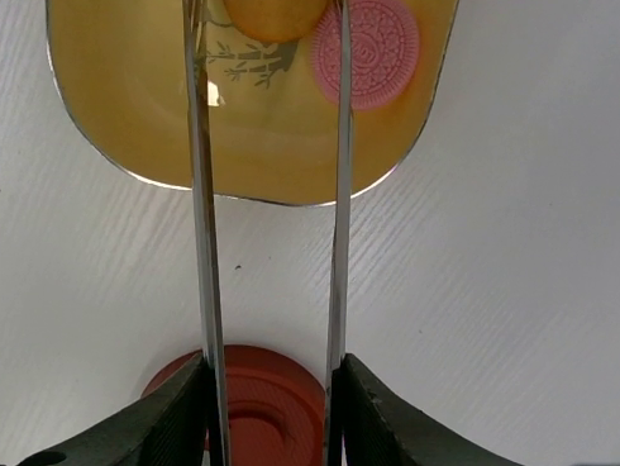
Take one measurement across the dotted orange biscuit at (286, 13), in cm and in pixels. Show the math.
True size ≈ 3.7 cm
Endpoints: (228, 13), (322, 13)
Size in the image = 322 − 228 = 94 px
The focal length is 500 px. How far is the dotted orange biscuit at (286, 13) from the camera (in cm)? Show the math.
Distance from the camera = focal length × true size ÷ size in the image = 500 × 3.7 ÷ 94 = 19.7 cm
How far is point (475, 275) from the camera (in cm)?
25.8
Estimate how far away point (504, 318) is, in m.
0.269
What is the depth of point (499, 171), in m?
0.237
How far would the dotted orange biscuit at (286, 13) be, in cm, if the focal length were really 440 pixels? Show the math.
Distance from the camera = focal length × true size ÷ size in the image = 440 × 3.7 ÷ 94 = 17.3 cm
